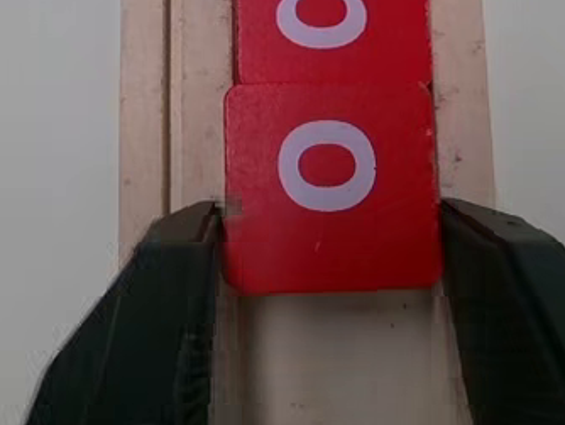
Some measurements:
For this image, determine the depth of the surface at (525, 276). Maybe 7.2 cm.
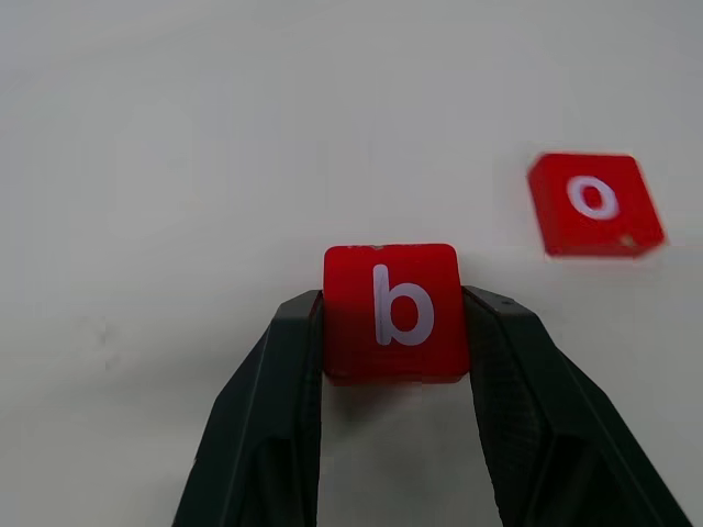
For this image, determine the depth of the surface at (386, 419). Maybe 10.2 cm.
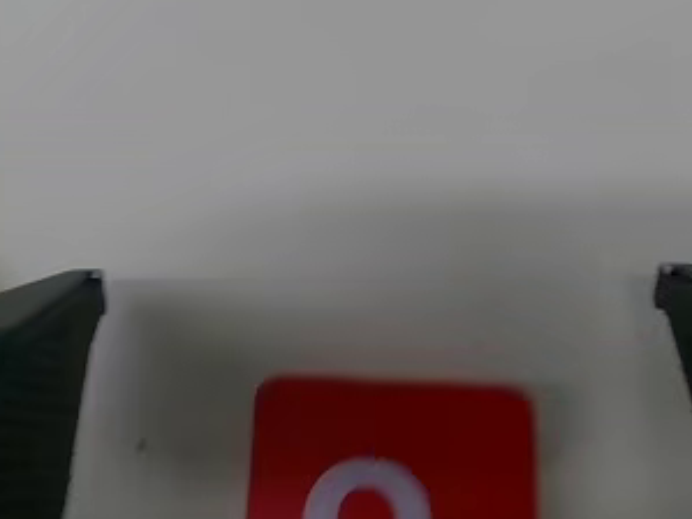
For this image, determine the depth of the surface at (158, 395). Maybe 11.4 cm.
